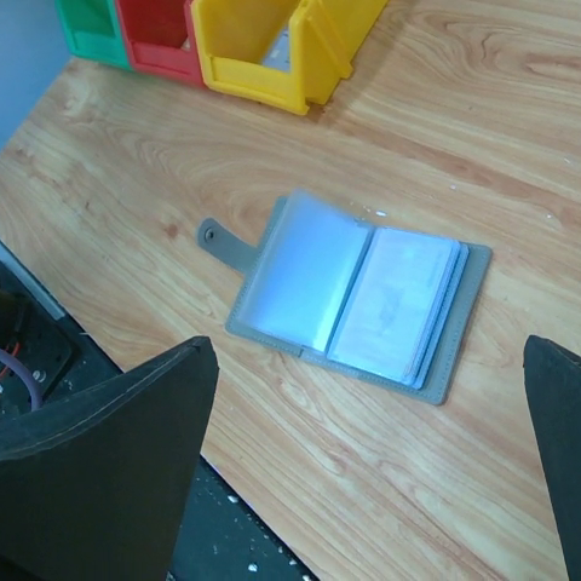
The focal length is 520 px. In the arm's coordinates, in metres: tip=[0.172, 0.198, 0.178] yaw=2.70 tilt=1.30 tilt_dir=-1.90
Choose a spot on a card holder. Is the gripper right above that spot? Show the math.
Card holder: at (300, 271)
Going straight down, the gripper lands at: (475, 428)
Error right in the picture: about -0.099 m
Error up in the picture: about 0.102 m
Picture right, in the arm's axes = (cos(yaw), sin(yaw)) = (cos(2.70), sin(2.70)) = (-0.904, 0.427)
Picture up, in the arm's axes = (-sin(yaw), cos(yaw)) = (-0.427, -0.904)
Move = error right * picture right + error up * picture up = -0.099 * (-0.904, 0.427) + 0.102 * (-0.427, -0.904) = (0.046, -0.134) m
New position = tip + move = (0.172, 0.198) + (0.046, -0.134) = (0.218, 0.064) m
Length of the move = sqrt(0.046^2 + (-0.134)^2) = 0.142 m
Lined up (within 0.02 m)? 0.142 >= 0.02, so no
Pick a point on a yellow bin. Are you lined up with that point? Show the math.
Yellow bin: at (276, 45)
Going straight down, the gripper lands at: (475, 428)
Error right in the picture: about -0.151 m
Error up in the picture: about 0.350 m
Picture right, in the arm's axes = (cos(yaw), sin(yaw)) = (cos(2.70), sin(2.70)) = (-0.904, 0.427)
Picture up, in the arm's axes = (-sin(yaw), cos(yaw)) = (-0.427, -0.904)
Move = error right * picture right + error up * picture up = -0.151 * (-0.904, 0.427) + 0.350 * (-0.427, -0.904) = (-0.013, -0.381) m
New position = tip + move = (0.172, 0.198) + (-0.013, -0.381) = (0.159, -0.183) m
Length of the move = sqrt((-0.013)^2 + (-0.381)^2) = 0.381 m
Lined up (within 0.02 m)? 0.381 >= 0.02, so no
